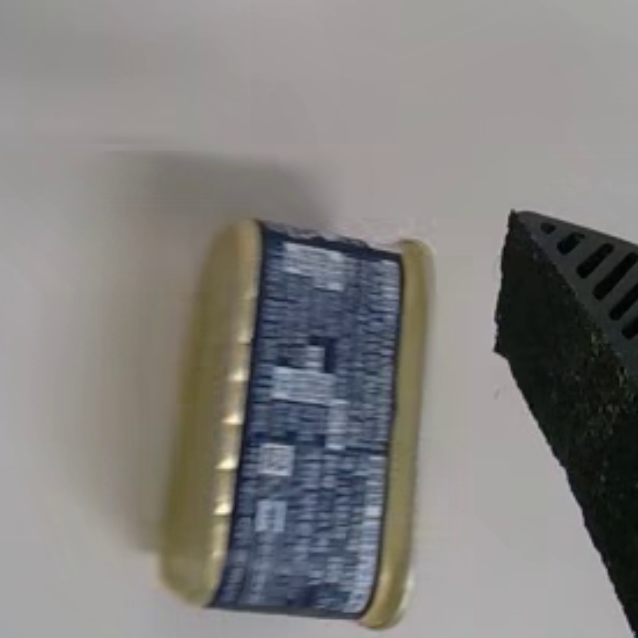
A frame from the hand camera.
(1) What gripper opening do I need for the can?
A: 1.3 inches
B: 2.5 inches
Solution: B
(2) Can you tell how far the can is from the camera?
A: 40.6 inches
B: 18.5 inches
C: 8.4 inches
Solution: C
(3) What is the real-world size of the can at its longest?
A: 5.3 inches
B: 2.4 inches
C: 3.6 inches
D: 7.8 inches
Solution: C
